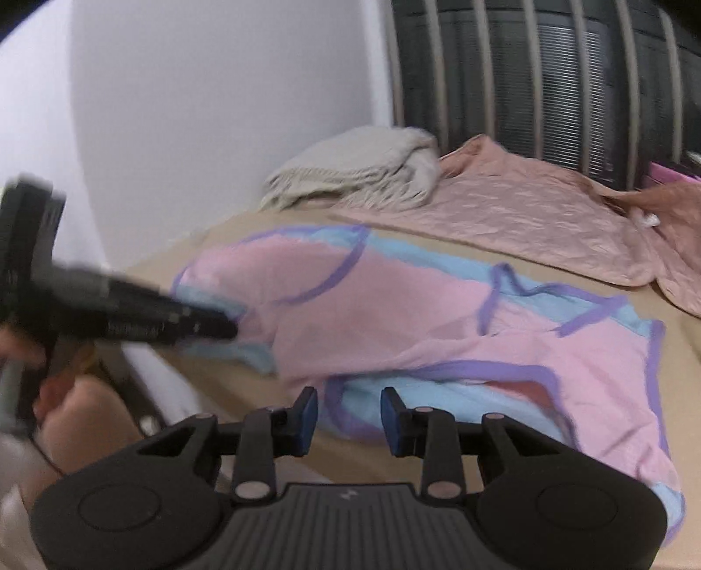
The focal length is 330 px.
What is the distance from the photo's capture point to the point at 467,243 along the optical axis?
0.364m

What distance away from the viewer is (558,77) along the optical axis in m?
0.515

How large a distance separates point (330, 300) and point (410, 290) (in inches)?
2.73

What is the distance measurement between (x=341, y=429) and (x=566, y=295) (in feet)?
0.751

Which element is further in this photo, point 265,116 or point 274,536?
point 265,116

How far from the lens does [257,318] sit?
0.267 meters

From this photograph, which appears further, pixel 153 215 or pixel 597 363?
pixel 153 215

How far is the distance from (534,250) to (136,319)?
1.250 ft

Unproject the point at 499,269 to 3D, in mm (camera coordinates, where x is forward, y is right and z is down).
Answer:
(273, 135, -43)

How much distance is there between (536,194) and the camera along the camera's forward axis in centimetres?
55.3

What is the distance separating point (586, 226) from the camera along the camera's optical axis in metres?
0.391

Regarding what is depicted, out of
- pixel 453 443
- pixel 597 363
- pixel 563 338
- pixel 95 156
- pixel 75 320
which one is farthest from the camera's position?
pixel 95 156

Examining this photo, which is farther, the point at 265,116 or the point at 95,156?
the point at 265,116

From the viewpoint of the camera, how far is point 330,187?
534 mm

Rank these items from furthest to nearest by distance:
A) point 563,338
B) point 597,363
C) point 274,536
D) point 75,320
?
point 563,338, point 597,363, point 75,320, point 274,536

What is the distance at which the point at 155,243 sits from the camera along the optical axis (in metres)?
0.492

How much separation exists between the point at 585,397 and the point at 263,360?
0.213 m

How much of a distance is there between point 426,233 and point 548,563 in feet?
1.303

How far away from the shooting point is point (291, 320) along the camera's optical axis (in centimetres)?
26.0

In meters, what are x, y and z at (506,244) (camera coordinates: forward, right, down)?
(0.344, 0.181, -0.084)

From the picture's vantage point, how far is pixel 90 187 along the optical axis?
362 mm

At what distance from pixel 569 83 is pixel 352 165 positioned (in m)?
0.621

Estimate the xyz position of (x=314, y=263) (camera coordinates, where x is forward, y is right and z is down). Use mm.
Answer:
(348, -39, -58)
